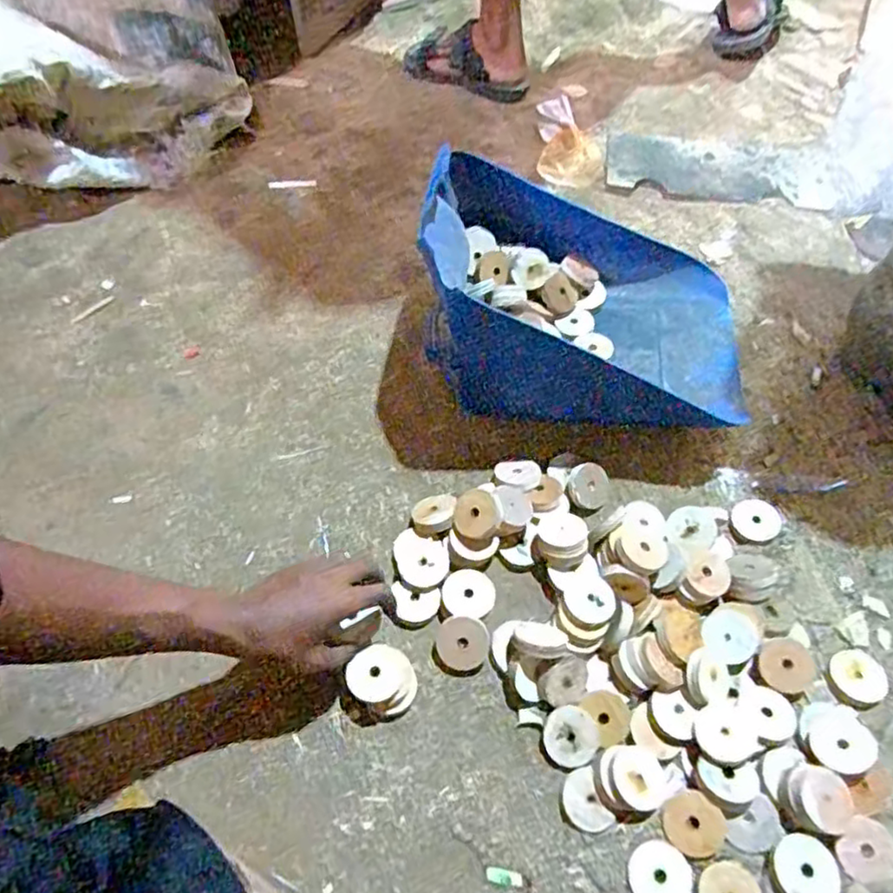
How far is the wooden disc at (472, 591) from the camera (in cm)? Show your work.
Opposite edges: (441, 594), (496, 594)
Real size ~ 5.5 cm
Size in the image = 496 - 441 = 55 px
Focal length ~ 660 px
Depth = focal length * real size / size in the image = 660 * 5.5 / 55 = 66.0 cm
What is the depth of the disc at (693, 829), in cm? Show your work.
Opposite edges: (666, 801), (721, 849)
Real size ~ 6.4 cm
Size in the image = sqrt((721 - 666)**2 + (849 - 801)**2) = 73 px
Depth = focal length * real size / size in the image = 660 * 6.4 / 73 = 57.9 cm
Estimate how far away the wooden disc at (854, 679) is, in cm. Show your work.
Opposite edges: (827, 678), (887, 678)
Real size ~ 5.9 cm
Size in the image = 887 - 827 = 60 px
Depth = focal length * real size / size in the image = 660 * 5.9 / 60 = 64.9 cm
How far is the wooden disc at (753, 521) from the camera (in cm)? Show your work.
Opposite edges: (729, 520), (783, 520)
Real size ~ 6.2 cm
Size in the image = 783 - 729 = 54 px
Depth = focal length * real size / size in the image = 660 * 6.2 / 54 = 75.8 cm
